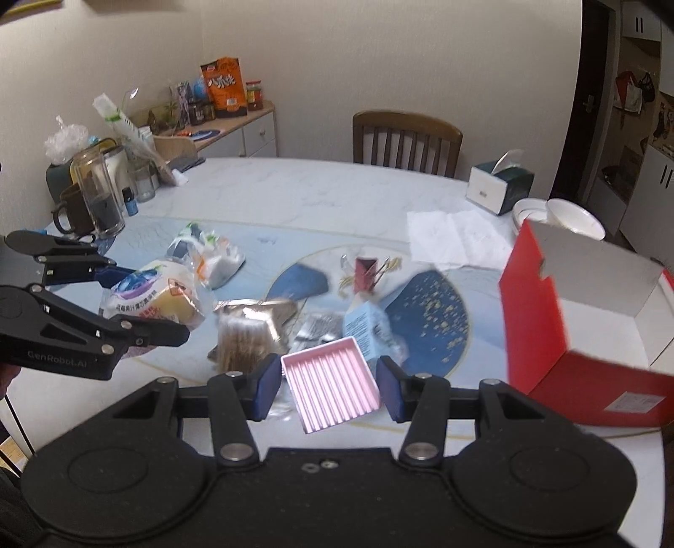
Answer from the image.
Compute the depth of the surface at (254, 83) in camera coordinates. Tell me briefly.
It's roughly 1101 mm from the lens.
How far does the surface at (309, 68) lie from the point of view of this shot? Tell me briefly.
1070 mm.
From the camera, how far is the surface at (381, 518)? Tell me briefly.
40 mm or so.
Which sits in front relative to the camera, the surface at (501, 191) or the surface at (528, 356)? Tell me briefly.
The surface at (528, 356) is the nearer one.
